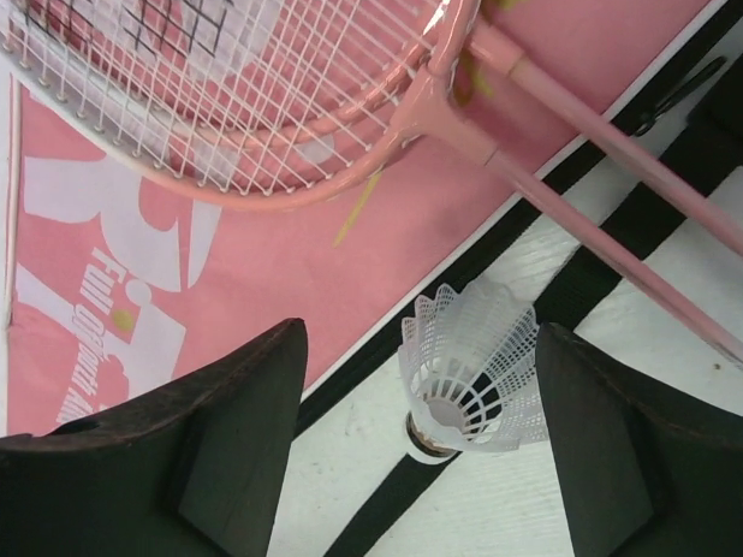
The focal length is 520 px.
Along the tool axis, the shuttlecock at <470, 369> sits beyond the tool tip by 2.4 cm.
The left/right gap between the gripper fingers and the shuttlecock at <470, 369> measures 2.0 cm to the right.
